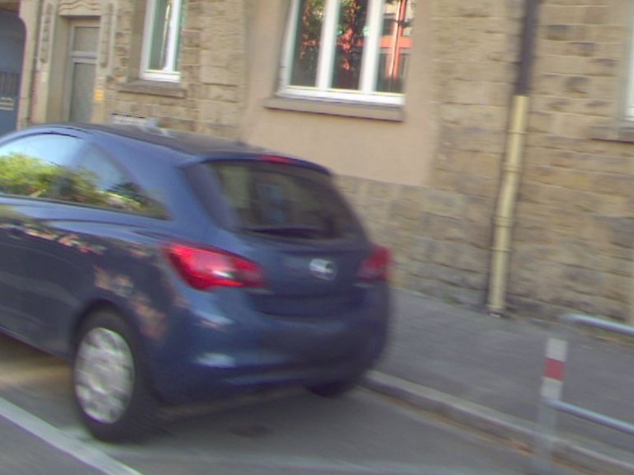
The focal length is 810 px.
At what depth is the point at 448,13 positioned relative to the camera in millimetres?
7687

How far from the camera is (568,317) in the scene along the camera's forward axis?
23.6 ft

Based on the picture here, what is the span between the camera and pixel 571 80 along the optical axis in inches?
282

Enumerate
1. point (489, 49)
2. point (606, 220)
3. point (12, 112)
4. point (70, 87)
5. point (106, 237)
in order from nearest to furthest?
point (106, 237), point (606, 220), point (489, 49), point (70, 87), point (12, 112)

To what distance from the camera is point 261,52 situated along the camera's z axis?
32.2ft

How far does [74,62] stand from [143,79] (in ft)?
6.12

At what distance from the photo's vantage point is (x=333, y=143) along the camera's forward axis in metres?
9.05

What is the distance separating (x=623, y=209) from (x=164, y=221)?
4.33 metres

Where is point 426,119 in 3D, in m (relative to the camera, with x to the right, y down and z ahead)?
(1.11, -1.15, 8.15)

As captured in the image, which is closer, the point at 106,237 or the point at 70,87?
the point at 106,237

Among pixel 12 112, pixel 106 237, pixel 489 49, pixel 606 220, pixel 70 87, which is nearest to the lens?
pixel 106 237

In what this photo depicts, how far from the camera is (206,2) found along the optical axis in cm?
1019

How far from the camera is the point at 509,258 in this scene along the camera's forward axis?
24.9 feet

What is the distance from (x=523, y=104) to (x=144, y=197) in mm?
4354

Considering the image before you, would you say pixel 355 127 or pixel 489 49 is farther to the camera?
pixel 355 127

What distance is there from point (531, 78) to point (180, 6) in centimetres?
602

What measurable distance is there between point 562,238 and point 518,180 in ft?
2.32

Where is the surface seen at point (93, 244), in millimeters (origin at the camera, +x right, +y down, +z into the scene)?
(-1077, 23, 4287)

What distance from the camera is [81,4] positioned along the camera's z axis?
42.6 feet

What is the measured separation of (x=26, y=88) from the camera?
14.1 meters

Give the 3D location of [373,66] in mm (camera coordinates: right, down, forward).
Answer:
(627, -1810, 8882)

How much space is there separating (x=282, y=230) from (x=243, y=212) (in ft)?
0.71

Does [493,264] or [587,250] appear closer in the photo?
[587,250]
